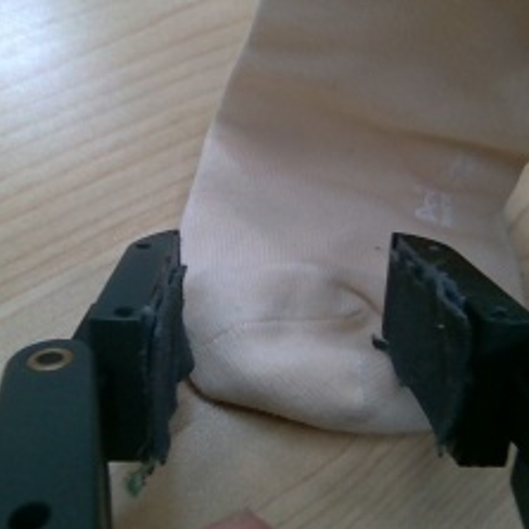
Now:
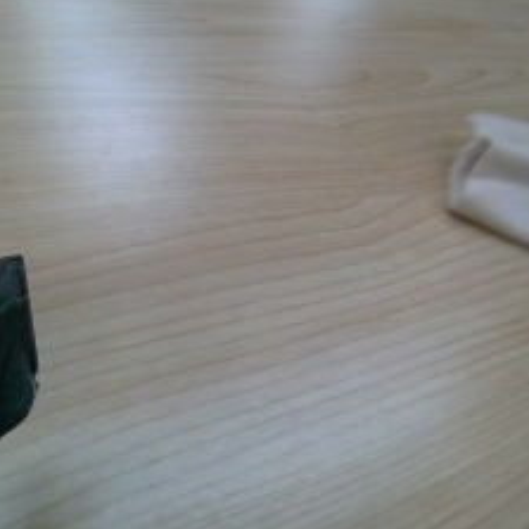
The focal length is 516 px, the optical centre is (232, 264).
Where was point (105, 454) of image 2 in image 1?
out of view
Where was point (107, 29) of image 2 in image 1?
out of view
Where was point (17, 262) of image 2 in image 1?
on the gripper
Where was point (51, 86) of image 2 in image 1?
out of view
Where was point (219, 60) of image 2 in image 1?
out of view
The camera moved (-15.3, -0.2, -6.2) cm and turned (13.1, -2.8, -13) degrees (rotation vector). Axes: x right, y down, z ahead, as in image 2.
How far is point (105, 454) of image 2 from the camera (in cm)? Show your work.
Same point in image 1: out of view, so can't triangulate
Estimated depth ≈ 11.9 cm
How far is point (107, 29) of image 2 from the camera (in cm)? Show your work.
Same point in image 1: out of view, so can't triangulate
Estimated depth ≈ 25.7 cm
